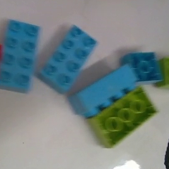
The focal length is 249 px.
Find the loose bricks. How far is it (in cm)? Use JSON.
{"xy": [67, 59], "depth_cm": 23.9}
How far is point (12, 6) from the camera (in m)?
0.26
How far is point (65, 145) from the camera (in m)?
0.23
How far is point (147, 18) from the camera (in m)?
0.31
